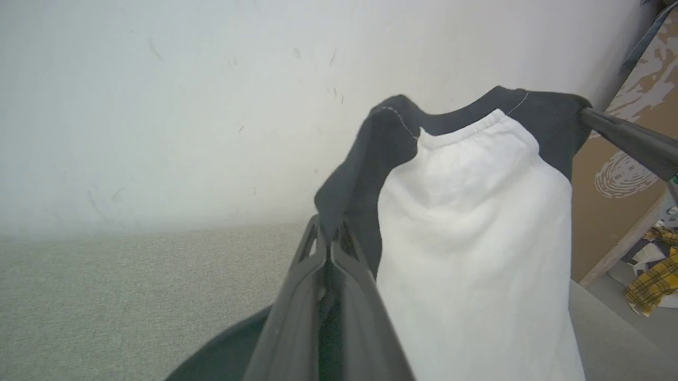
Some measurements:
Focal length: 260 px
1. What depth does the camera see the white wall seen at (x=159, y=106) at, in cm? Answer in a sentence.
The white wall seen at (x=159, y=106) sits about 37.7 centimeters away.
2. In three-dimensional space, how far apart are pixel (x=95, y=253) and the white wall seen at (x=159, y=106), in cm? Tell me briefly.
Around 21.4 centimeters.
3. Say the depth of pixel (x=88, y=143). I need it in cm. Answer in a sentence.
The camera is 36.7 centimeters from pixel (x=88, y=143).
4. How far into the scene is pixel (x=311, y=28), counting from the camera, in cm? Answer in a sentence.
That's 39.6 centimeters.
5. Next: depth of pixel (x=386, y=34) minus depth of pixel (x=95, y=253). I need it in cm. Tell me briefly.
13.3 centimeters farther.
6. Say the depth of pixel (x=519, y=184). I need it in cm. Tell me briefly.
19.3 centimeters, roughly.
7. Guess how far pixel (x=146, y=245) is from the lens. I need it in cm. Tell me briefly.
Approximately 33.8 centimeters.
